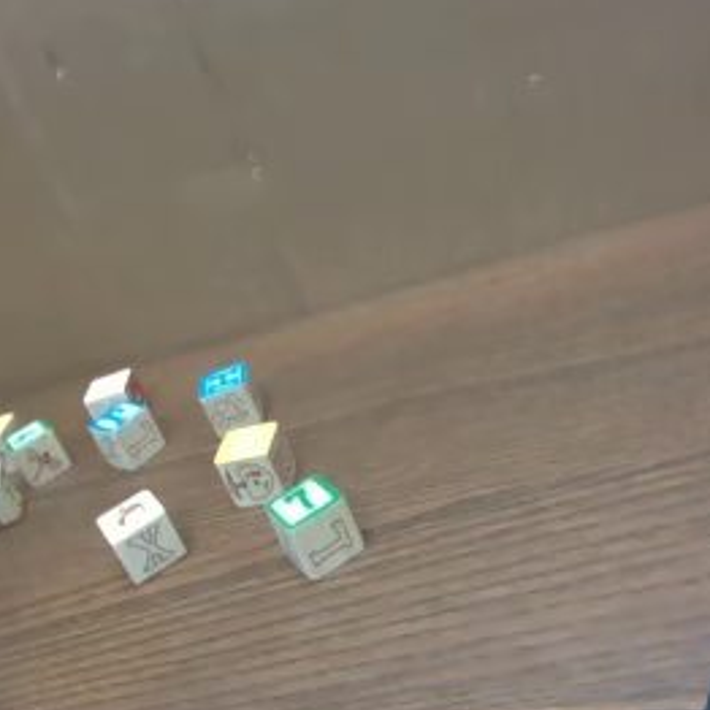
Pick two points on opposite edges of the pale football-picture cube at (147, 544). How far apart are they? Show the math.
Real size ≈ 3.8 cm
Opposite edges: (122, 502), (161, 567)
Size in the image = √((161 - 122)² + (567 - 502)²) = 76 px
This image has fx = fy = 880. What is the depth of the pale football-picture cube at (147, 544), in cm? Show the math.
Distance from the camera = focal length × real size / size in the image = 880 × 3.8 / 76 = 44.0 cm
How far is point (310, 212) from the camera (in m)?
0.608
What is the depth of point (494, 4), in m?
0.521
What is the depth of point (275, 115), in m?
0.577
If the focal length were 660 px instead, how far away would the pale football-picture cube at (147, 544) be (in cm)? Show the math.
Distance from the camera = focal length × real size / size in the image = 660 × 3.8 / 76 = 33.0 cm
